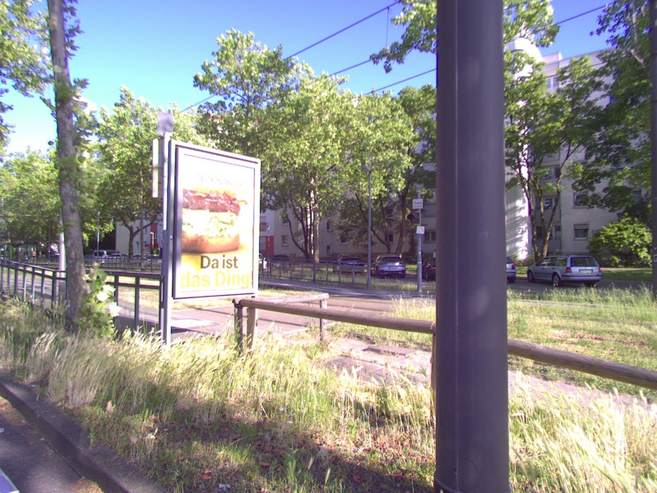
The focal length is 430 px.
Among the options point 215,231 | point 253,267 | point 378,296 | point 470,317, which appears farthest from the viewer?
point 378,296

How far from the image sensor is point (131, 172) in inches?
1358

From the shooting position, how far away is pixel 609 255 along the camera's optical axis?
122 ft

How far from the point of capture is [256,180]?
627 cm

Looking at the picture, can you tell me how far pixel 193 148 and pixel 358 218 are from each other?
118 ft

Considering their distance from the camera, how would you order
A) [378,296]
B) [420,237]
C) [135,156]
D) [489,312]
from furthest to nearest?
[420,237] → [135,156] → [378,296] → [489,312]

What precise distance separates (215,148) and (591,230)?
40571 mm

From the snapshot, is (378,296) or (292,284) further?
(292,284)

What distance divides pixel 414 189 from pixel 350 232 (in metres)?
8.93

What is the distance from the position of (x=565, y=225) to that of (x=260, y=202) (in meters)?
39.8

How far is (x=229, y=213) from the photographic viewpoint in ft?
19.2

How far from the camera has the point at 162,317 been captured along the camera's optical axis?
8.99 metres

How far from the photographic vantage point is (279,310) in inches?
424

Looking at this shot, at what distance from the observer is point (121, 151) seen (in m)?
32.3

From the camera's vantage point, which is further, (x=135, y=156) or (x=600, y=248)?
(x=600, y=248)

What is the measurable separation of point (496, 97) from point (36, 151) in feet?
191

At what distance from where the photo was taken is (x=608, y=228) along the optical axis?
111 feet

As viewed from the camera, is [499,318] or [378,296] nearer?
[499,318]

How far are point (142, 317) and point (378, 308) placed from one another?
18.7 feet

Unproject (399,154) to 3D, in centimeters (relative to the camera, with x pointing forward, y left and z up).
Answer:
(2778, -454, 577)

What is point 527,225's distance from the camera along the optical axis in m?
38.0

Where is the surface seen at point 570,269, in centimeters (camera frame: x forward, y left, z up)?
(1931, -1071, -96)

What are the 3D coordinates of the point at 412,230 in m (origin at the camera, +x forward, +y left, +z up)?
(43.18, -8.39, 1.55)
